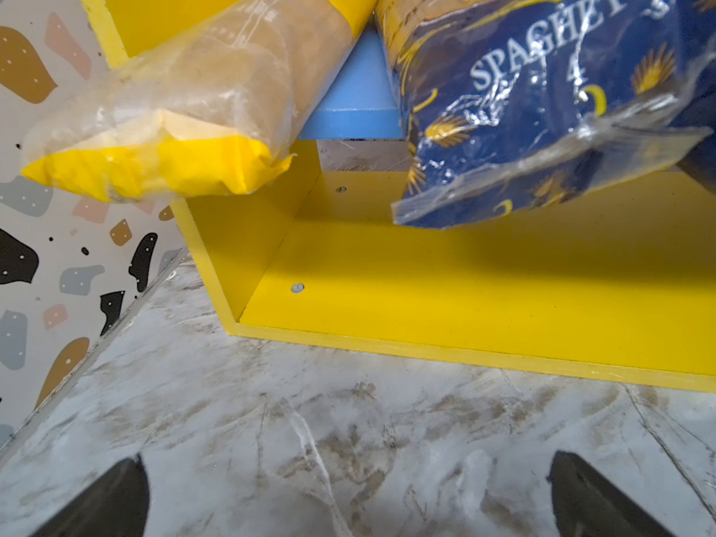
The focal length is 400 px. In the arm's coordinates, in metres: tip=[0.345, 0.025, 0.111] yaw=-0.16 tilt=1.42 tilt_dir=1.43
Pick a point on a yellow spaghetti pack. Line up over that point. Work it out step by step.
Yellow spaghetti pack: at (187, 124)
Where the gripper would land: below the image
Gap right in the image ≈ -0.037 m
Gap up in the image ≈ 0.060 m
Image right, in the arm's axes = (cos(yaw), sin(yaw)) = (cos(-0.16), sin(-0.16)) = (0.987, -0.159)
Image up, in the arm's axes = (-sin(yaw), cos(yaw)) = (0.159, 0.987)
Move = gap right · image right + gap up · image up = -0.037 · (0.987, -0.159) + 0.060 · (0.159, 0.987) = (-0.027, 0.065) m
Target = tip + move = (0.345, 0.025) + (-0.027, 0.065) = (0.318, 0.090) m
Distance to move = √((-0.027)² + 0.065²) = 0.070 m
Lined up before moving (within 0.02 m)? 0.070 ≥ 0.02, so no
